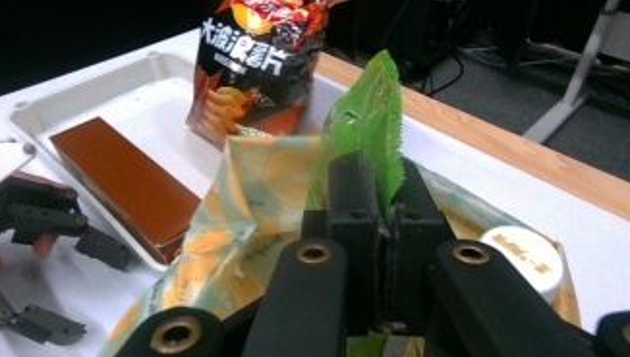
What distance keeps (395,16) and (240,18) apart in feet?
4.59

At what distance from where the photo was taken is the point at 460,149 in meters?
0.46

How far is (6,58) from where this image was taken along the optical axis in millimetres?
1085

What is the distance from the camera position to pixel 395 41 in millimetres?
1698

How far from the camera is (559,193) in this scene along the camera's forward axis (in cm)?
40.5

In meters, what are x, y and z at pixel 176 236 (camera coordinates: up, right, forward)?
(-0.040, -0.096, 0.297)

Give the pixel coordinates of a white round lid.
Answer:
(524, 261)

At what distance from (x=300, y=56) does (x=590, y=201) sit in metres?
0.33

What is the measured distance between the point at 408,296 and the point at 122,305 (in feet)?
0.98

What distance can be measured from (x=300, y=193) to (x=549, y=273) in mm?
161

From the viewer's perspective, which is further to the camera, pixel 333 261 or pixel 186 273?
pixel 186 273

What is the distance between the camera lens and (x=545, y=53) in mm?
1944

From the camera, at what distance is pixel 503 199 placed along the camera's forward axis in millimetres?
400

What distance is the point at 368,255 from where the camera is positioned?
0.262 ft

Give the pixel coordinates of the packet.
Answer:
[362, 116]

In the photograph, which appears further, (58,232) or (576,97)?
(576,97)

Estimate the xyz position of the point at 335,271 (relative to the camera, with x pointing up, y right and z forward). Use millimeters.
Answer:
(-15, 3, 68)

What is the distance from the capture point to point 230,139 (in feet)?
0.80

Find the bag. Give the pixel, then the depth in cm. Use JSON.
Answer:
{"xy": [240, 193], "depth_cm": 25.4}

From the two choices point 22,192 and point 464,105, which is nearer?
point 22,192
